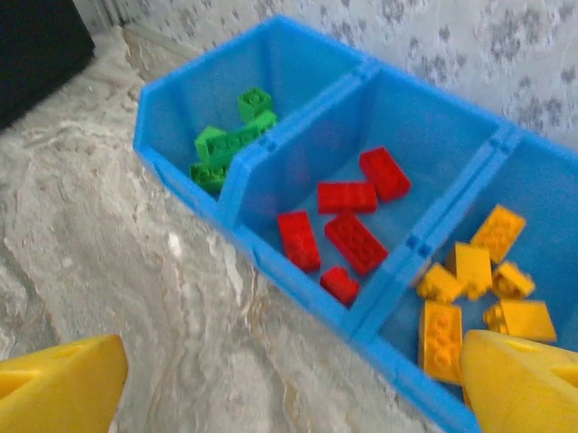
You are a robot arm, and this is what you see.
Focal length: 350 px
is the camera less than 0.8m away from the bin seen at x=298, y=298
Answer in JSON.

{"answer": true}

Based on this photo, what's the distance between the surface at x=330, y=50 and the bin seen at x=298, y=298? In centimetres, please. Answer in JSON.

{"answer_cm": 28.2}

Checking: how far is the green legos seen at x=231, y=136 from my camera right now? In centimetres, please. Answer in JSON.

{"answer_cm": 42.1}

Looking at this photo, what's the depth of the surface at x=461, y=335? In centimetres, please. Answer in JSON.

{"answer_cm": 30.2}

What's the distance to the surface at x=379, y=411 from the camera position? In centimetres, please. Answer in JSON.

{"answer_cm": 29.3}

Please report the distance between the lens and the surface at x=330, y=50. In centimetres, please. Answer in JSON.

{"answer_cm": 40.3}

